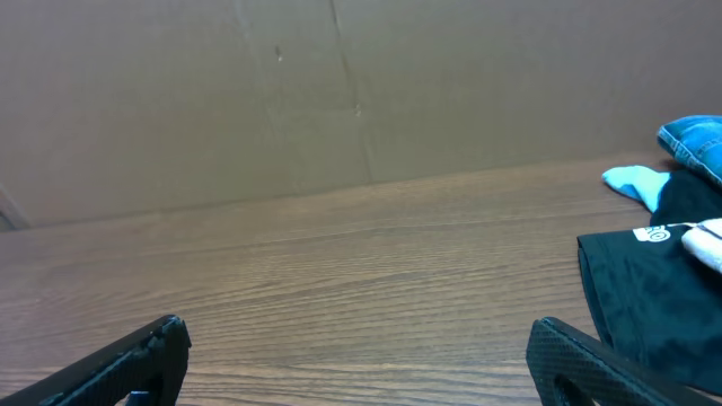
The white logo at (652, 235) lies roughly 375 mm from the fingertips.
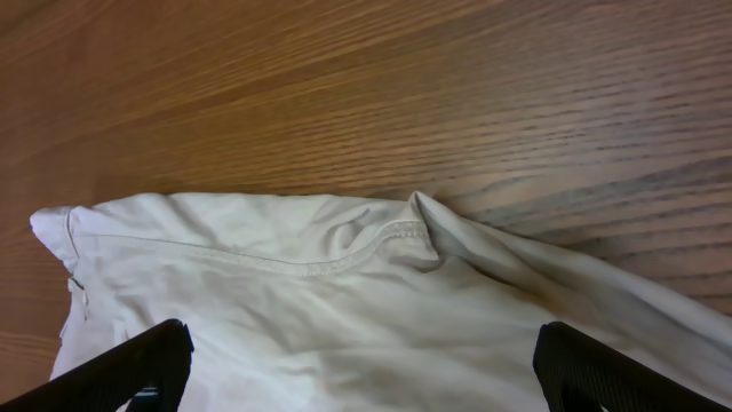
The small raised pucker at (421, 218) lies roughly 117 mm from the fingertips.
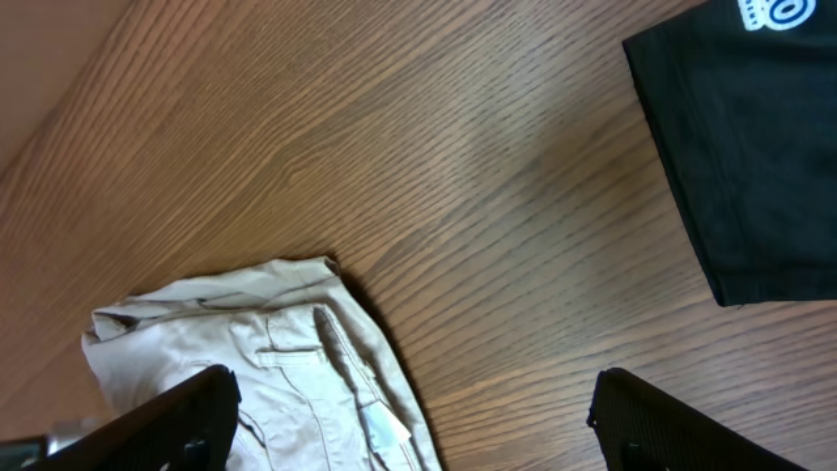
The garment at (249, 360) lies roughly 273 mm from the fingertips.
